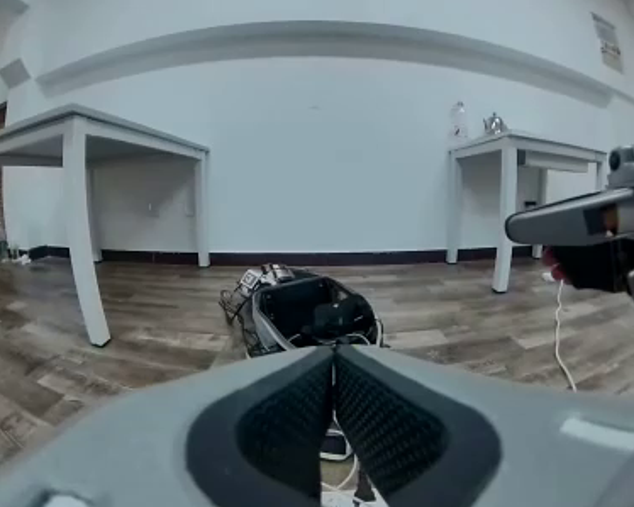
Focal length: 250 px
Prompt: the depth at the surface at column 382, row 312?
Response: around 1.00 m

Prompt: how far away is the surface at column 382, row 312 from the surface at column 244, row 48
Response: around 1.72 m

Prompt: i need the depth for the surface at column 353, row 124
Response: around 1.42 m

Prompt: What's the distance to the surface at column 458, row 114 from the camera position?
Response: around 1.36 m

